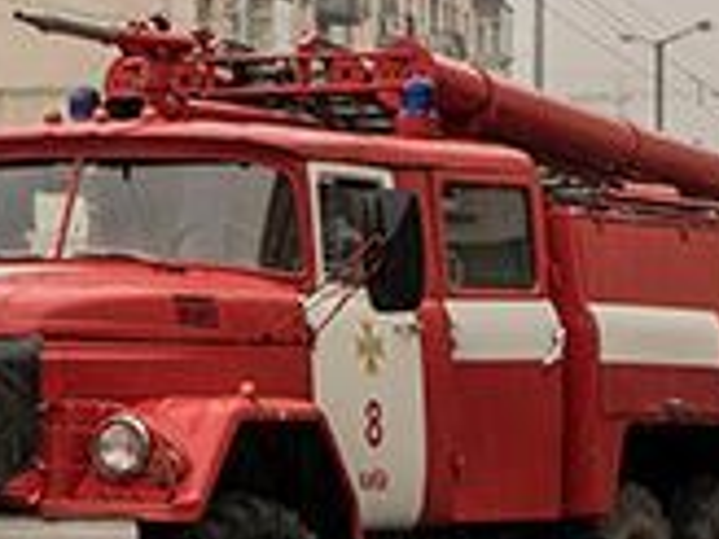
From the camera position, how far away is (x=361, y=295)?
14.6 m

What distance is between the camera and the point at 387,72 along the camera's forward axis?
16.0 m

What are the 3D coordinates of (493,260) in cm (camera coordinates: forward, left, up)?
(1563, -52, 3)

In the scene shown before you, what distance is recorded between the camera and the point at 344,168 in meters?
14.8

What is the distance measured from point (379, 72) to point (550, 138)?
1.14 metres

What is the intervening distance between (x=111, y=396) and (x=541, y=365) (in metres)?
2.87

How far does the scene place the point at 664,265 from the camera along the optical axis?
56.3 ft

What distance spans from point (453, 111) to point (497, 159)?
0.47 metres

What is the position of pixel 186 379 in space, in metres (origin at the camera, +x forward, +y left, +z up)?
(13.64, 0.60, -0.38)

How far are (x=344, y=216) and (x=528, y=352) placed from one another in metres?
1.33

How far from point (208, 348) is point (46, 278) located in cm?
62

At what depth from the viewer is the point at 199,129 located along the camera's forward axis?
14494 mm

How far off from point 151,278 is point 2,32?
195 feet

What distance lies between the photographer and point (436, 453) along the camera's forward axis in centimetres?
1497

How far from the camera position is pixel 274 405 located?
1382 centimetres

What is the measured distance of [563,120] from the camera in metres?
16.9

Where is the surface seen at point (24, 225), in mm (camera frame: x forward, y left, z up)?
(14425, 1230, 162)

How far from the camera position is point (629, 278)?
16.7 m
